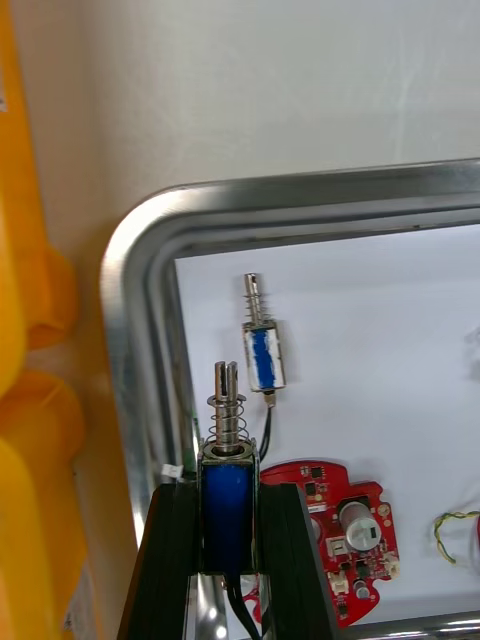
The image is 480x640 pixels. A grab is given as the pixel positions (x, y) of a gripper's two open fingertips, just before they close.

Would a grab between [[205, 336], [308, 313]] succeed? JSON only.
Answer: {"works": true}

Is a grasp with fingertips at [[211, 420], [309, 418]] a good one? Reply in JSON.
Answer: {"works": false, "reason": "misses"}

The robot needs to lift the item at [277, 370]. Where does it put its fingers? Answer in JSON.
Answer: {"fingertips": [[217, 335], [298, 323]]}

